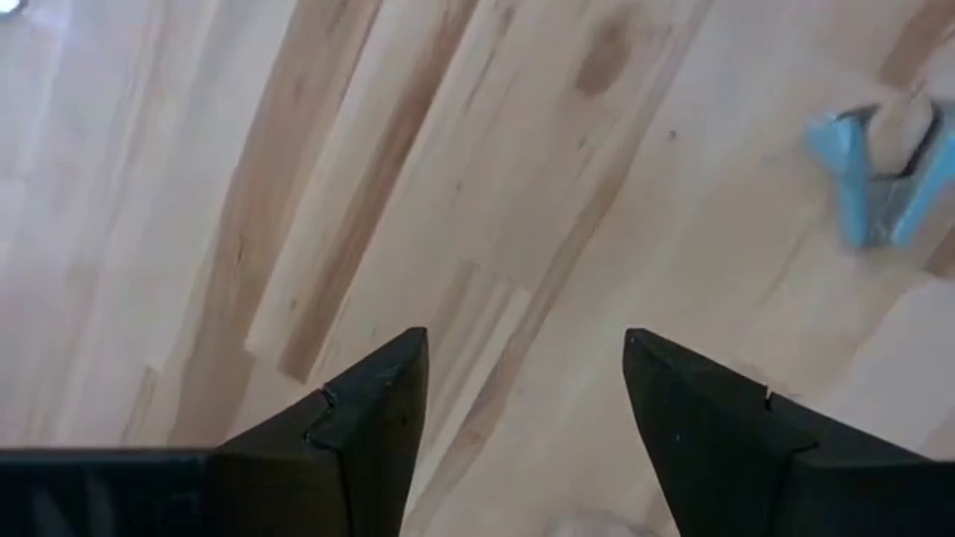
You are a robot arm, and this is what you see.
1. How do I get my jaws over to the light blue staple remover? Need all three directions. Give it in inches. Just the number. Count left and up and forward as positive.
[-5.7, 0.7, 3.4]
